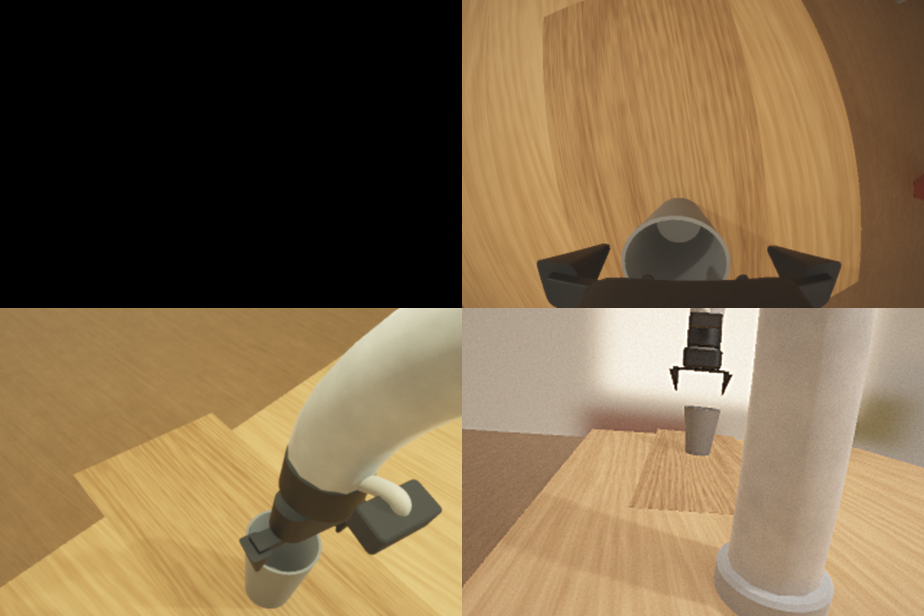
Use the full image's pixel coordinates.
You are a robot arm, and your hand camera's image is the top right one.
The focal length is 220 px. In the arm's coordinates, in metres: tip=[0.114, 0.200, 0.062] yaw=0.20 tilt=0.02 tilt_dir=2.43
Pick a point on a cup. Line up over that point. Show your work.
Cup: pixel (676, 246)
Going straight down, the gripper lands at: (688, 209)
Offset right in the image ~ -0.012 m
Offset up in the image ~ -0.060 m
Image right, in the arm's axes = (cos(yaw), sin(yaw)) = (cos(0.20), sin(0.20)) = (0.980, 0.199)
Image up, in the arm's axes = (-sin(yaw), cos(yaw)) = (-0.199, 0.980)
Move = offset right * image right + offset up * image up = -0.012 * (0.980, 0.199) + (-0.060) * (-0.199, 0.980) = (0.000, -0.061) m
Goal = tip + move = (0.114, 0.200) + (0.000, -0.061) = (0.114, 0.139) m
Distance to move = sqrt(0.000**2 + (-0.061)**2) = 0.061 m
Lined up before moving (within 0.02 m)? 0.061 >= 0.02, so no
